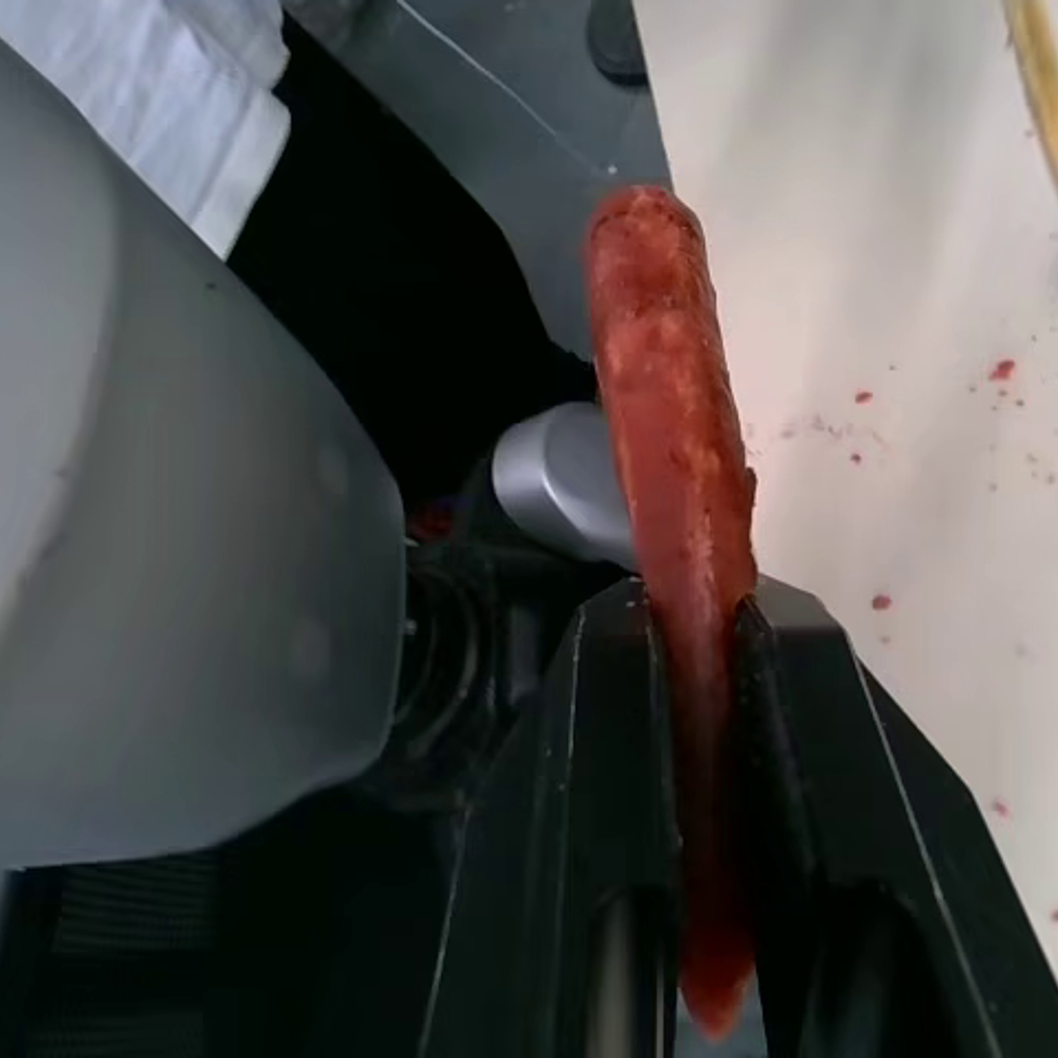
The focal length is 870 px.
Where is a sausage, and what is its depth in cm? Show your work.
Pixel: (671, 463)
Opposite edges: (642, 185), (751, 969)
Size in the image = sqrt((751 - 642)^2 + (969 - 185)^2) = 792 px
Real size ≈ 8.0 cm
Depth = focal length * real size / size in the image = 870 * 8.0 / 792 = 8.8 cm
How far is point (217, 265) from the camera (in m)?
0.251
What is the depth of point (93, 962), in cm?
36.1
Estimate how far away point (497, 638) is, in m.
0.396
